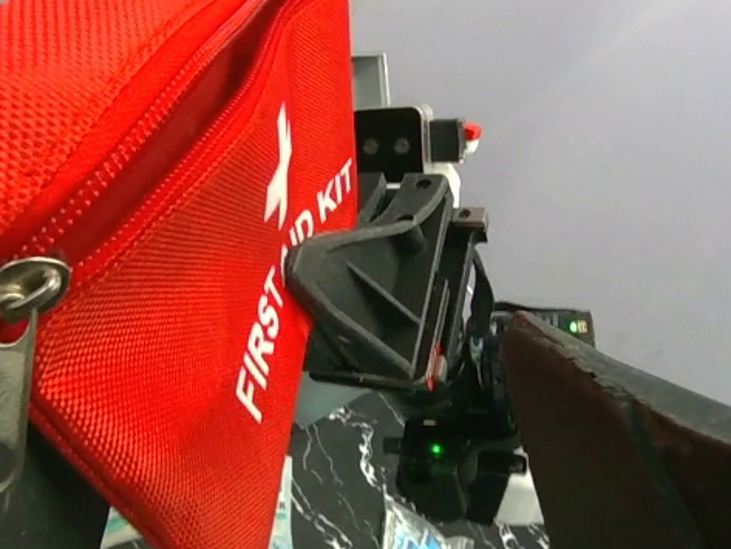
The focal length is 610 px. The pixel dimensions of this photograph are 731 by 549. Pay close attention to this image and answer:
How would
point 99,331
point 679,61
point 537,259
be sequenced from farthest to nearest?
point 537,259, point 679,61, point 99,331

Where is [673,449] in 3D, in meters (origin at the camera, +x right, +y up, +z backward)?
(0.038, -0.022, -0.079)

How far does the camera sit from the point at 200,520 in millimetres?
132

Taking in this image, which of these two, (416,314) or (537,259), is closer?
(416,314)

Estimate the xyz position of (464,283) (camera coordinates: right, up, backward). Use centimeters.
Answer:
(4.6, -0.4, -28.6)

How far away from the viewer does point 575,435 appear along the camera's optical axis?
0.109 metres

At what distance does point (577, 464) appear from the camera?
10.9cm

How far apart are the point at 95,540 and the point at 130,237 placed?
61mm

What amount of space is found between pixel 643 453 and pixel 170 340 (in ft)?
0.290

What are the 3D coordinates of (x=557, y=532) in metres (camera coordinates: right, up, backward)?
(0.036, -0.048, -0.118)

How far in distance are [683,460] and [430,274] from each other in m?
0.187

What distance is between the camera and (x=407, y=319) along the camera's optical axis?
0.809ft

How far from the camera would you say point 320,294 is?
19.9 cm

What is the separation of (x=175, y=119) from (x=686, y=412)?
3.88 inches

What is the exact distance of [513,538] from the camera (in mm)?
756

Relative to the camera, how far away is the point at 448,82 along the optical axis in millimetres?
787

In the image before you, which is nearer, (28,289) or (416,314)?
(28,289)

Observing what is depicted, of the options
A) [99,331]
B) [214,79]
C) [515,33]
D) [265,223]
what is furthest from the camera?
[515,33]

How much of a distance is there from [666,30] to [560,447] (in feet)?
2.266

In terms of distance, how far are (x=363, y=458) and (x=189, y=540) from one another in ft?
1.768

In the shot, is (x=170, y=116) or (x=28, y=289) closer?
(x=28, y=289)

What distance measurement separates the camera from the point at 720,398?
0.754 meters

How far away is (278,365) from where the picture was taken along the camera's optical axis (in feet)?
0.590
